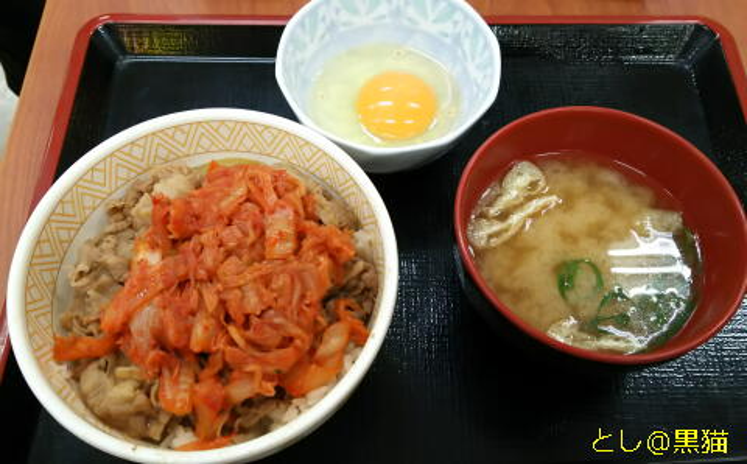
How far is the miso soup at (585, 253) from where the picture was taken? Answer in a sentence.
In this image, the depth of the miso soup at (585, 253) is roughly 34.3 cm.
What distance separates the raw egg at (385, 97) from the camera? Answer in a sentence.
The range from the camera to the raw egg at (385, 97) is 40.2 cm.
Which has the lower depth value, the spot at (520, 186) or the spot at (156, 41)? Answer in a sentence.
Of the spot at (520, 186) and the spot at (156, 41), nearest the camera position is the spot at (520, 186).
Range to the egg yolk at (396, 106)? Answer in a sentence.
The camera is separated from the egg yolk at (396, 106) by 40.1 cm.
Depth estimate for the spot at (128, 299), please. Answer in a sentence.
Relative to the camera, the spot at (128, 299) sits at a depth of 30.1 cm.
